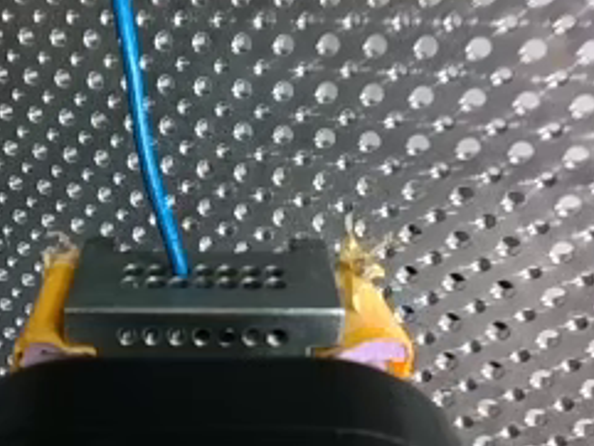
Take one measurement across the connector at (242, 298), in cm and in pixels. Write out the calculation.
True size ≈ 4.4 cm
Opposite edges: (65, 298), (341, 298)
Apparent size = 341 - 65 = 276 px
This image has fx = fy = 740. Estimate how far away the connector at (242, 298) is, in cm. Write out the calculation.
Depth = focal length * true size / apparent size = 740 * 4.4 / 276 = 11.8 cm
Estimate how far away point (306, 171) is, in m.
0.333
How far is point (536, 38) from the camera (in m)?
0.275
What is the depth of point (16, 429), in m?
0.079
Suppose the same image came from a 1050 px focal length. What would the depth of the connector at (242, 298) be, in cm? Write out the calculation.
Depth = focal length * true size / apparent size = 1050 * 4.4 / 276 = 16.7 cm
